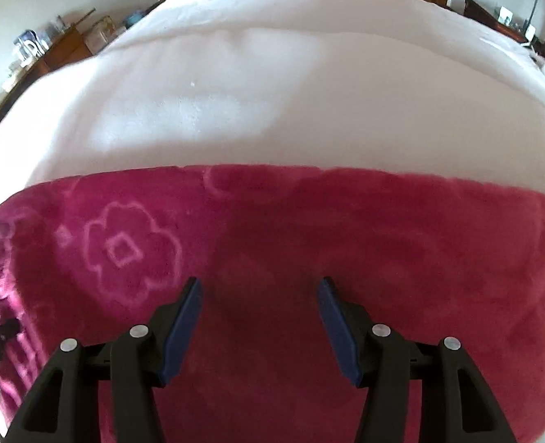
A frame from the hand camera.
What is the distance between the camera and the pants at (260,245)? approx. 124mm
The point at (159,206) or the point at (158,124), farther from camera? the point at (158,124)
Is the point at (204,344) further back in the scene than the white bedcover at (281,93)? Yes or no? no
